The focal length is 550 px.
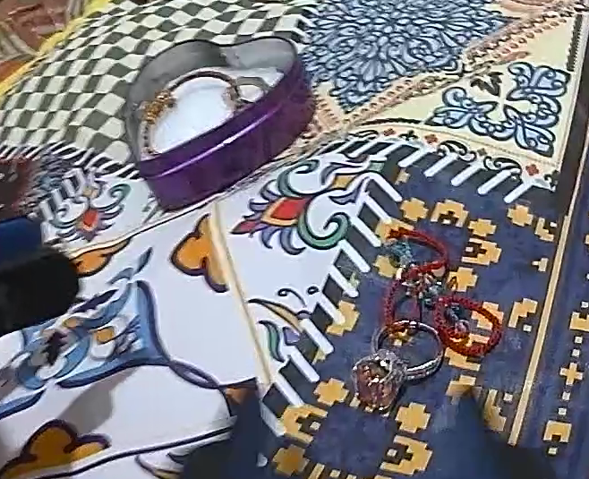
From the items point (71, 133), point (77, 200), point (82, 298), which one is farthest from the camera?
point (71, 133)

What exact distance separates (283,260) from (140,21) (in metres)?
0.285

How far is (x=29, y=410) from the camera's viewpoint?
166mm

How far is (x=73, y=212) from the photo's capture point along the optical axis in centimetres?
29.2

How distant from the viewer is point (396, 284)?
0.173 metres

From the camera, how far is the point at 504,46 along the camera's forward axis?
24.3 cm

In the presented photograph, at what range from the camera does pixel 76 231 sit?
11.13 inches

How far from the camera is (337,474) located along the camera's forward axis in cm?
13.4

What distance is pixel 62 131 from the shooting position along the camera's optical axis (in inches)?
13.23

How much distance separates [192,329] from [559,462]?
0.390ft

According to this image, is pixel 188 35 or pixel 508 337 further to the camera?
pixel 188 35

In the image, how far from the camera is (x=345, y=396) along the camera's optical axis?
152 mm

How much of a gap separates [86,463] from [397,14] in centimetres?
28.2

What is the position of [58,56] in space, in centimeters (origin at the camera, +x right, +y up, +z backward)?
(-18.8, 14.4, -39.2)

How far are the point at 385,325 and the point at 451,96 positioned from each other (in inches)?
4.35

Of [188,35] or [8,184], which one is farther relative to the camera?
[188,35]

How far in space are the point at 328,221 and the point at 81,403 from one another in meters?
0.104

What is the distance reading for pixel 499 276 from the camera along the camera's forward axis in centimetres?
16.5

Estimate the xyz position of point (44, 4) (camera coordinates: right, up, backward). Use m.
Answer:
(-0.508, 0.468, -0.957)

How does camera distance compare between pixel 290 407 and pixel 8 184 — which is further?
pixel 8 184

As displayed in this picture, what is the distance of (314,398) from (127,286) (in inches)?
3.45

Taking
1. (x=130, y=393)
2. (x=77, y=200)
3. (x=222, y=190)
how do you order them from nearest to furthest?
1. (x=130, y=393)
2. (x=222, y=190)
3. (x=77, y=200)

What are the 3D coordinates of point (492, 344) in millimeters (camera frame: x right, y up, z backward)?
(57, -30, -150)
